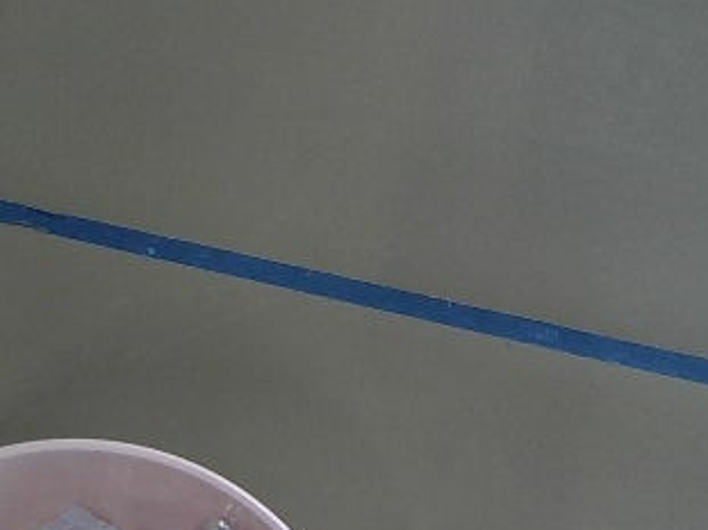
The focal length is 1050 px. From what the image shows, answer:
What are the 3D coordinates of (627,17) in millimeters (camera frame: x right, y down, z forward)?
(118, -107, 445)

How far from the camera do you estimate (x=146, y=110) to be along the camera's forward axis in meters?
0.470

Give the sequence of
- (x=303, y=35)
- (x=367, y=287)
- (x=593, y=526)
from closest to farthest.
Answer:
1. (x=593, y=526)
2. (x=367, y=287)
3. (x=303, y=35)

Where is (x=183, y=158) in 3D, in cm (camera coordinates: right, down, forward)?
(-7.2, -4.6, 46.1)

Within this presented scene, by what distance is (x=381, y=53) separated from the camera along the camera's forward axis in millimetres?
459

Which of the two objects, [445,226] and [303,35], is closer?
[445,226]

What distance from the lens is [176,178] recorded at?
1.507ft

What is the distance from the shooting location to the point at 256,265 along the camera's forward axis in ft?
1.457

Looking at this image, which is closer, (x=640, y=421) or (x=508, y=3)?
(x=640, y=421)

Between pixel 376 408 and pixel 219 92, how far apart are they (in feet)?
0.507

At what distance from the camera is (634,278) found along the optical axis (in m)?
0.417

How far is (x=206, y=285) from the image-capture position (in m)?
0.446

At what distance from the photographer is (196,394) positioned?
1.428 feet

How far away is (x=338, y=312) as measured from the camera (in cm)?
43.4

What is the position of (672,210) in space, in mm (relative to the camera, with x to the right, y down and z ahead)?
(131, -23, 421)

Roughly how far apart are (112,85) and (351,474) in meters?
0.200

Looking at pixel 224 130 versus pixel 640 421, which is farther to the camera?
pixel 224 130

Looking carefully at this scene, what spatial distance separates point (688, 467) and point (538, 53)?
0.184m

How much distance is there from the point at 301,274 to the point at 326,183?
0.041 m

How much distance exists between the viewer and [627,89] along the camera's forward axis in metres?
0.437

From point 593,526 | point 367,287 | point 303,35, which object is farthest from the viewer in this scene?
point 303,35

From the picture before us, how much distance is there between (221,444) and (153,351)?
49 mm

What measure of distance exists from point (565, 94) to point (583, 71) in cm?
1.3
